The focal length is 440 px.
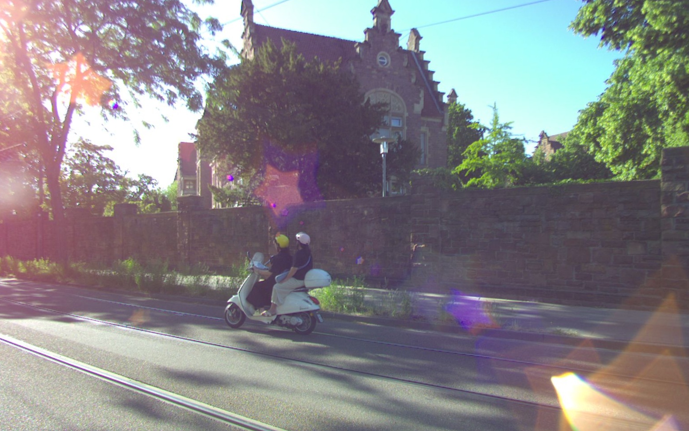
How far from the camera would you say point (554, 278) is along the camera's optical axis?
906 centimetres

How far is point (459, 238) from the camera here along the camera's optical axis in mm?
10203

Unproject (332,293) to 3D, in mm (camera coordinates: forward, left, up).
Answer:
(6685, 183, -1144)

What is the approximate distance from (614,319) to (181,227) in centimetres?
1362

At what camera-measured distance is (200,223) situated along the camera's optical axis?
15.6 metres

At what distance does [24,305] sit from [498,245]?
36.0 ft

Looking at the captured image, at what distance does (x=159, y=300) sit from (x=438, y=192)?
23.7 feet

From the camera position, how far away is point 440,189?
1045cm

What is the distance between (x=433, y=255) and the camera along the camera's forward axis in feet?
34.2

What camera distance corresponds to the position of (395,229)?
438 inches

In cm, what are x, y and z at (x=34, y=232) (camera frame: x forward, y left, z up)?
(2408, 1759, -94)

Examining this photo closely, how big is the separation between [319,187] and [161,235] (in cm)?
667

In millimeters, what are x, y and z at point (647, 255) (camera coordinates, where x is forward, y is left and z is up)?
(8229, -5355, -687)

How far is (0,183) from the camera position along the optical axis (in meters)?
37.1

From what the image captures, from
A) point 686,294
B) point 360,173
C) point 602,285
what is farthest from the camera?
point 360,173

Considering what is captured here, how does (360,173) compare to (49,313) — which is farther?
(360,173)

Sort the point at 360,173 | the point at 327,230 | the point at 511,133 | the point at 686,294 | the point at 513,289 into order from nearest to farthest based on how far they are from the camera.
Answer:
the point at 686,294 < the point at 513,289 < the point at 327,230 < the point at 360,173 < the point at 511,133

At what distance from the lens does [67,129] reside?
14255 mm

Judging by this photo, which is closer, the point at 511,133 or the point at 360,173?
the point at 360,173

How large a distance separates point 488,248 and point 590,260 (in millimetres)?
1904

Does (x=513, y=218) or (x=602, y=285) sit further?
(x=513, y=218)

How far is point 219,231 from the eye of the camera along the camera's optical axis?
15016 mm

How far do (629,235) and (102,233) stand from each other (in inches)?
776
